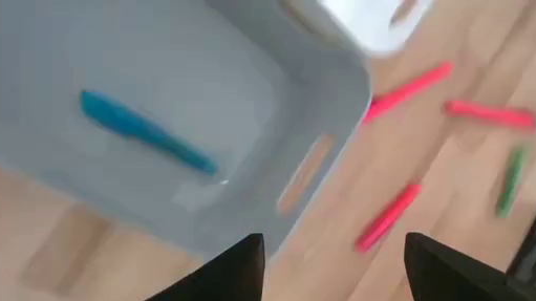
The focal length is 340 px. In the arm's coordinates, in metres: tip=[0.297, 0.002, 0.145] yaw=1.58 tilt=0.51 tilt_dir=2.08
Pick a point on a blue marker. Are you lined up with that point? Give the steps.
Blue marker: at (148, 132)
Going straight down, the gripper lands at: (228, 196)
Error right in the image ≈ -0.051 m
Error up in the image ≈ 0.044 m
Image right, in the arm's axes = (cos(yaw), sin(yaw)) = (cos(1.58), sin(1.58)) = (-0.009, 1.000)
Image up, in the arm's axes = (-sin(yaw), cos(yaw)) = (-1.000, -0.009)
Move = error right * image right + error up * image up = -0.051 * (-0.009, 1.000) + 0.044 * (-1.000, -0.009) = (-0.044, -0.051) m
Target = tip + move = (0.297, 0.002) + (-0.044, -0.051) = (0.253, -0.049) m
Length of the move = sqrt((-0.044)^2 + (-0.051)^2) = 0.067 m
Lined up (within 0.02 m)? 0.067 >= 0.02, so no
